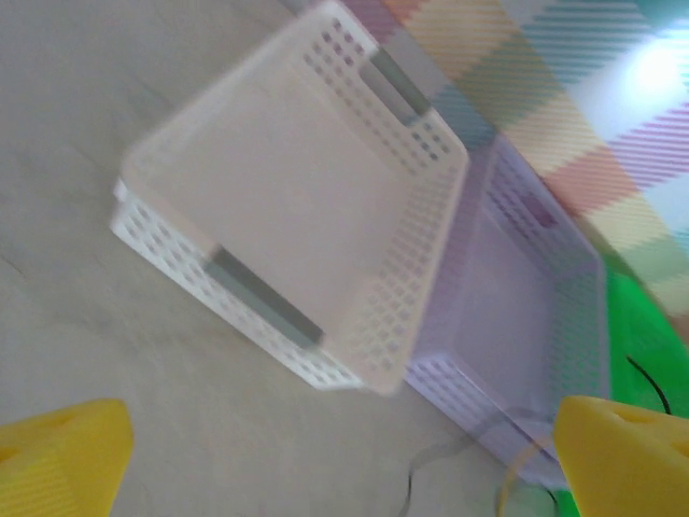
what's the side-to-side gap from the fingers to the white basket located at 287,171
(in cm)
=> left 4.6 centimetres
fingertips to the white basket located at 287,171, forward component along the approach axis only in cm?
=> about 31.2 centimetres
